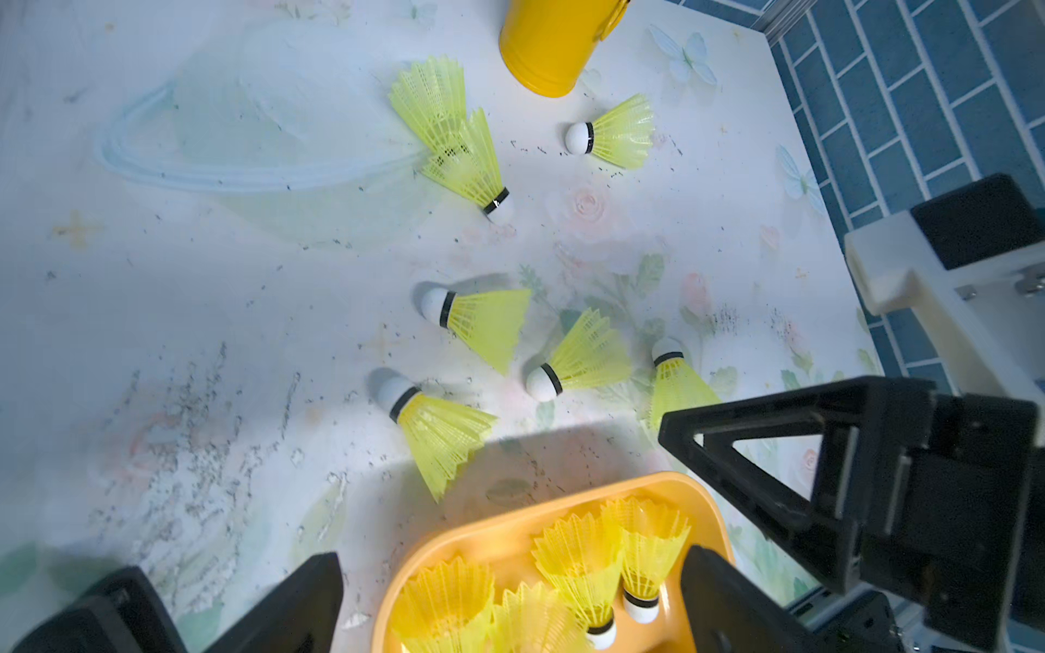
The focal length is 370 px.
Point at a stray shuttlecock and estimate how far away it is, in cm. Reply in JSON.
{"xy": [484, 318], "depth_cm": 26.6}
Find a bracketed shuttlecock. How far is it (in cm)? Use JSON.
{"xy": [578, 549], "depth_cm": 25.0}
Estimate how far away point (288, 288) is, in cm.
25.3
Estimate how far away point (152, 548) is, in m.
0.202
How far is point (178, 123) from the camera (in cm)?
24.9
